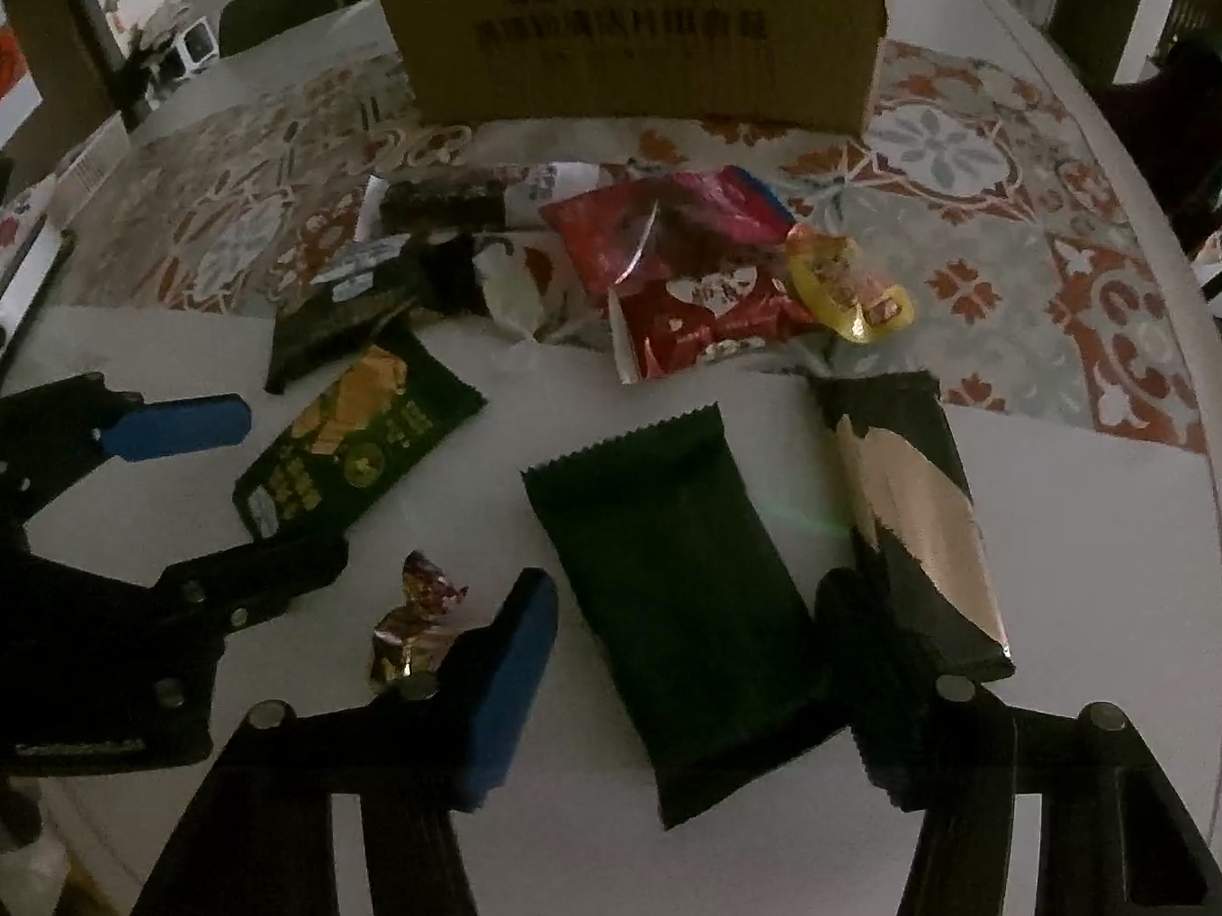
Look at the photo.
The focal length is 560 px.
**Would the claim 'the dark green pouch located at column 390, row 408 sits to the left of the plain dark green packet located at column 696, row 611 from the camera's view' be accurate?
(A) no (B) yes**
(B)

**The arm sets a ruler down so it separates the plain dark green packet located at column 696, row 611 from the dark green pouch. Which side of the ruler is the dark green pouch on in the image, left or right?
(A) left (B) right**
(A)

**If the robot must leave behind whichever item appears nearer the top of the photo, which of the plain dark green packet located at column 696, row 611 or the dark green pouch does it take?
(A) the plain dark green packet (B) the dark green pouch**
(A)

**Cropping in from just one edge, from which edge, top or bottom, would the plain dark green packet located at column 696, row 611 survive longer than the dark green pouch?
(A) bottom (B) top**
(B)

